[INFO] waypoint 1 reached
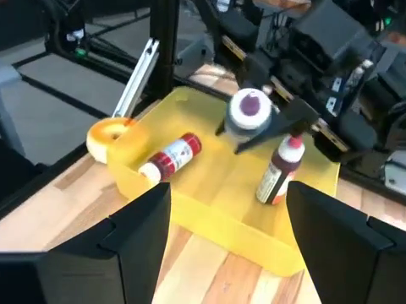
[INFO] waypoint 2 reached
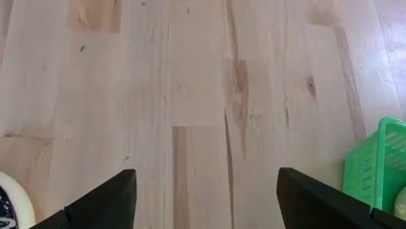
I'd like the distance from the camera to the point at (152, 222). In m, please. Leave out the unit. 0.216
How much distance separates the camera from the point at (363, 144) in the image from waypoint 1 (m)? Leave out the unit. 0.231
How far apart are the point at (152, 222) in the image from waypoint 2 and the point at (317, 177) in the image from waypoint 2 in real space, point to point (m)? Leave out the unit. 0.138
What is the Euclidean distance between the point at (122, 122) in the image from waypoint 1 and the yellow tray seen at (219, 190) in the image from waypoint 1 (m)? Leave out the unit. 0.170
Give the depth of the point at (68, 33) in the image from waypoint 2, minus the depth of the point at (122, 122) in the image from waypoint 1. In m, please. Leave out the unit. -0.147
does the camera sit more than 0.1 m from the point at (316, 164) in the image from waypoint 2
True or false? true
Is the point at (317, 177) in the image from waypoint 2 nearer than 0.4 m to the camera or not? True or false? true
